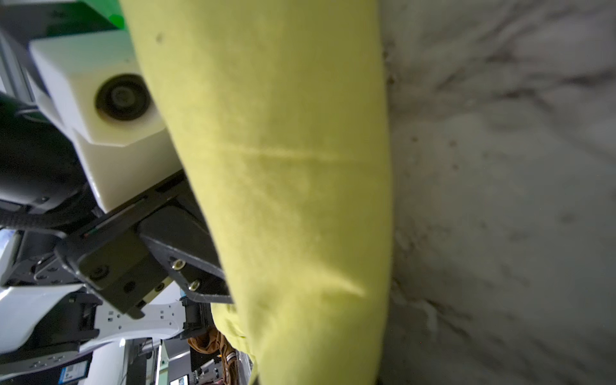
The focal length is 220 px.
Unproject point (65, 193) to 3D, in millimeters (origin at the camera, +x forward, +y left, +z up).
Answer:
(133, 151, -1)

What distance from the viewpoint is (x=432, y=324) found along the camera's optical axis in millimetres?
61

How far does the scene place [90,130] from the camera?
0.245ft

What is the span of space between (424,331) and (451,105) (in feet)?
0.191

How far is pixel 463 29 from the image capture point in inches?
1.82

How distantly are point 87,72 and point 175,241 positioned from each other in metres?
0.066

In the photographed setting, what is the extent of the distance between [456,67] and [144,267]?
0.151 metres

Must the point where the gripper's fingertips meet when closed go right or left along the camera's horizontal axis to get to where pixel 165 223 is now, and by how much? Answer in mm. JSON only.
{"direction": "left", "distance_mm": 70}

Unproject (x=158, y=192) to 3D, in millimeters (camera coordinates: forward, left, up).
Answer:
(115, 81, -1)

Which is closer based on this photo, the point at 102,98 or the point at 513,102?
the point at 513,102

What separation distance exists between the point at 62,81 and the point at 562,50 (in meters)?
0.116

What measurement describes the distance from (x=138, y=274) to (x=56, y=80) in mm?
87

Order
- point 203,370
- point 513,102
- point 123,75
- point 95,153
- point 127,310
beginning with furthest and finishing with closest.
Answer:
point 203,370 > point 127,310 > point 95,153 > point 123,75 > point 513,102

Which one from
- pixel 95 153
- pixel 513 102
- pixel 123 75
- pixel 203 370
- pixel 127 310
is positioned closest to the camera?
pixel 513 102

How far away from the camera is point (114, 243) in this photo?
9.8cm

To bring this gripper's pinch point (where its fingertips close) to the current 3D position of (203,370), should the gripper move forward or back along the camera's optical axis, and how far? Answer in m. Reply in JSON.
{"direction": "forward", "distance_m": 0.852}

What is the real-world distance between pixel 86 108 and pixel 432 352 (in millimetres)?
125

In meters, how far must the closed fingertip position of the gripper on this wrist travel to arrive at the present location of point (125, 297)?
0.096

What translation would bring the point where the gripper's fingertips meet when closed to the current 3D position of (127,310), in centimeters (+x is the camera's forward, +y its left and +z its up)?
(1.8, 9.7, -0.8)

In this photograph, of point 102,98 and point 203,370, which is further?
point 203,370

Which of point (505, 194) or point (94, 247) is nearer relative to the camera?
point (505, 194)

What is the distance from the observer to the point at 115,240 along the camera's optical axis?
98 millimetres

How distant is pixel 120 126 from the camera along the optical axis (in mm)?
81

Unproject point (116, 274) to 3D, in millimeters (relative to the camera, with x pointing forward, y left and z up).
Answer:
(102, 92, -37)

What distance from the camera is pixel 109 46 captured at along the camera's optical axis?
0.214ft

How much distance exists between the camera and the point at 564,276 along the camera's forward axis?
0.121 feet

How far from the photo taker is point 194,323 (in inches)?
3.30
